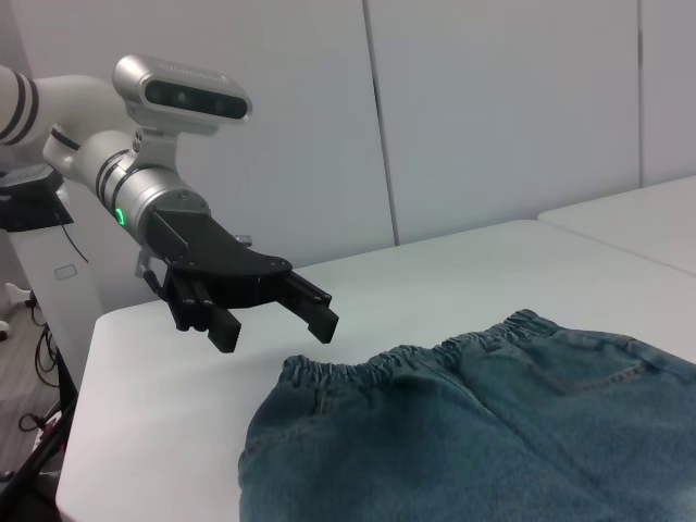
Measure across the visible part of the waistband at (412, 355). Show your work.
True size ~ 23.1 cm
Edges: (278, 382), (558, 326)
Apparent size = sqrt((558 - 278)**2 + (382 - 326)**2) = 286 px
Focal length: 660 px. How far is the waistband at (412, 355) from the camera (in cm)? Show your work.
Depth = focal length * true size / apparent size = 660 * 23.1 / 286 = 53.3 cm
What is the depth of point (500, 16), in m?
0.873
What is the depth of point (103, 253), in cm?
83.1
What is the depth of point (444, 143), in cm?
89.9
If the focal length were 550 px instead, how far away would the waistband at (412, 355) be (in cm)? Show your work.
Depth = focal length * true size / apparent size = 550 * 23.1 / 286 = 44.4 cm
